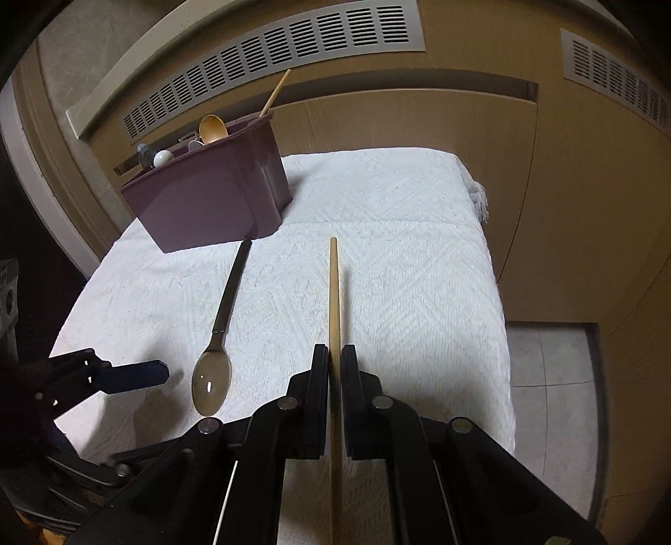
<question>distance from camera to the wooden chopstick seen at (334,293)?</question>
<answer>Around 6.2 inches.</answer>
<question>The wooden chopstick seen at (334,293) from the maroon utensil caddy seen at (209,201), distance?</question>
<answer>Around 6.2 inches.</answer>
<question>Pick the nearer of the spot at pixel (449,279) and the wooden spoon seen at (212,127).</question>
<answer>The spot at pixel (449,279).</answer>
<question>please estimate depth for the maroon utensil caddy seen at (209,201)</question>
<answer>Around 8.5 inches.</answer>
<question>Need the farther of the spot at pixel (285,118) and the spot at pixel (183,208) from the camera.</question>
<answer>The spot at pixel (285,118).</answer>
